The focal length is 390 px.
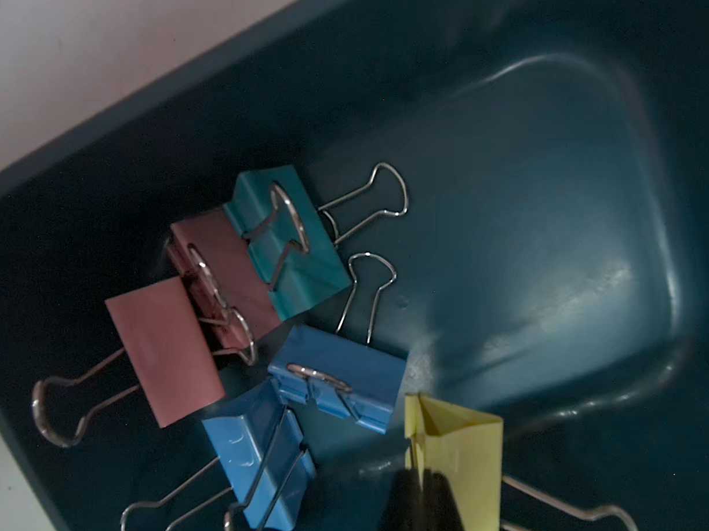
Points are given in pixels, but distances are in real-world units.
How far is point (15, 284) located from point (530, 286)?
0.176m

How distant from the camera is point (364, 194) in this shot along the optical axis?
15.8cm

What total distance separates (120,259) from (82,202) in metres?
0.037

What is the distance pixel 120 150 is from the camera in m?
0.122

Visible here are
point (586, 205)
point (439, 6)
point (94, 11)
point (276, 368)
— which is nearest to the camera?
point (439, 6)

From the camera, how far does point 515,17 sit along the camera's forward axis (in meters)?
0.111

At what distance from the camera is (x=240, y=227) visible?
0.154 metres

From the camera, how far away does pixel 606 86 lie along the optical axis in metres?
0.126

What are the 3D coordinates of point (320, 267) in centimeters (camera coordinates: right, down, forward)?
(-1.1, 0.1, 15.1)

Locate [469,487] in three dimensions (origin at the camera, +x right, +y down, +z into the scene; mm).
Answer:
(32, 58, 102)

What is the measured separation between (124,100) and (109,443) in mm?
116

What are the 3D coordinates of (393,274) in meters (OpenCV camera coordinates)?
(0.017, 0.004, 0.159)

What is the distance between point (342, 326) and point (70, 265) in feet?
0.323

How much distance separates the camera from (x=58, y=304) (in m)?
0.155

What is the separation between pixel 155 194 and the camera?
0.503ft

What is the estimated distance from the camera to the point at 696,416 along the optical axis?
0.118m

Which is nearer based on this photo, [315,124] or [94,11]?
[315,124]

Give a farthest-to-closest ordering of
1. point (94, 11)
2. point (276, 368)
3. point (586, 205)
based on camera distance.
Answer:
point (94, 11) > point (276, 368) > point (586, 205)

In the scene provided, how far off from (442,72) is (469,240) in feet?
0.189

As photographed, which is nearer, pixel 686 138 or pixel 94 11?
pixel 686 138

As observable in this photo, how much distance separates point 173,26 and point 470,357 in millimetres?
176

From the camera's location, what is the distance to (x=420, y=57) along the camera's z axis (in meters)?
0.118

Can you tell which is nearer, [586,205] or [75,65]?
[586,205]
